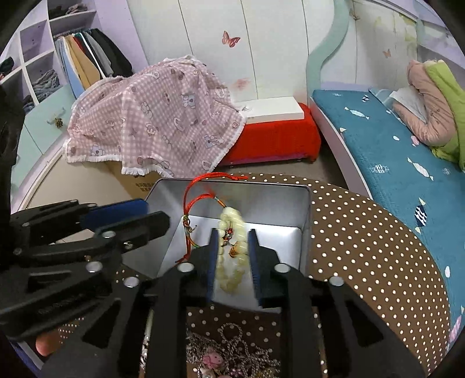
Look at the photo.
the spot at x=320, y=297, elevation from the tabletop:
86 mm.
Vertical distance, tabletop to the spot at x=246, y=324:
0 mm.
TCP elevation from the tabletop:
51 mm.
